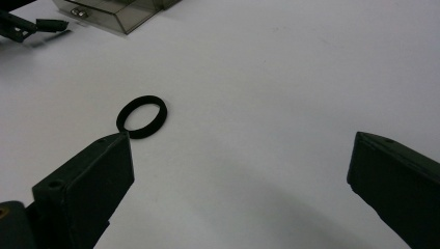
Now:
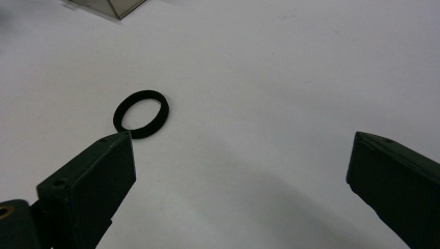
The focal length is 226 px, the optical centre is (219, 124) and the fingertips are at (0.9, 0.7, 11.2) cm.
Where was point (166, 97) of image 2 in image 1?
[165, 101]
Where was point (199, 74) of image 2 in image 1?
[196, 80]
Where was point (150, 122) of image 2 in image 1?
[149, 124]
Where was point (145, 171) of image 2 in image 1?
[143, 168]
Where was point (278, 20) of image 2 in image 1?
[271, 31]
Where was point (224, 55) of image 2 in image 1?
[220, 64]
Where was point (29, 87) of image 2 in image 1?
[43, 96]
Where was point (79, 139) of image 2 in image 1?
[85, 140]
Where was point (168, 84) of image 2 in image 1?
[167, 90]
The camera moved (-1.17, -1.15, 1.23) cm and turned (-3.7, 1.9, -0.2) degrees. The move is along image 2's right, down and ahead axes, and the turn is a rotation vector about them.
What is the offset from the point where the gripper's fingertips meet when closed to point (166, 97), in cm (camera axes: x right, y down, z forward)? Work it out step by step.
Same point in image 1: (165, 101)
Lens distortion: small
Corrected for the turn = (165, 101) rotated by (3.7, -1.9, 0.2) degrees = (157, 86)
Shift in y = 86 - 97 = -11 px
Pixels from centre = 86 - 124 = -38 px
Depth = (focal length · move down - pixels from centre · move ahead) / shift = (226 · (-1.15) - (-38) · 1.23) / (-11) = (-259.9 - (-46.74)) / (-11) = -213.16 / (-11) = 19.4 cm
Right of the camera = (x - centre x) · depth / focal length = (166 - 219) · 19.4 / 226 = -4.5 cm
Down from the camera = (y - centre y) · depth / focal length = (97 - 124) · 19.4 / 226 = -2.3 cm
From the fingertips = (right, down, depth) - fingertips = (-4.5, -2.3, 19.4) - (0.9, 0.7, 11.2) = (-5.4, -3.0, 8.2) cm
Between the fingers? no
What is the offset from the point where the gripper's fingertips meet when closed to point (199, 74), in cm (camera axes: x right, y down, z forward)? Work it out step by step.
Same point in image 1: (196, 80)
Lens distortion: small
Corrected for the turn = (196, 80) rotated by (3.7, -1.9, 0.2) degrees = (188, 64)
Shift in x = 188 - 199 = -11 px
Pixels from centre = 188 - 219 = -31 px
Depth = (focal length · move right - pixels from centre · move ahead) / shift = (226 · (-1.17) - (-31) · 1.23) / (-11) = (-264.42 - (-38.13)) / (-11) = -226.29 / (-11) = 20.6 cm
Right of the camera = (x - centre x) · depth / focal length = (199 - 219) · 20.6 / 226 = -1.8 cm
Down from the camera = (y - centre y) · depth / focal length = (74 - 124) · 20.6 / 226 = -4.6 cm
From the fingertips = (right, down, depth) - fingertips = (-1.8, -4.6, 20.6) - (0.9, 0.7, 11.2) = (-2.7, -5.3, 9.4) cm
Between the fingers? no
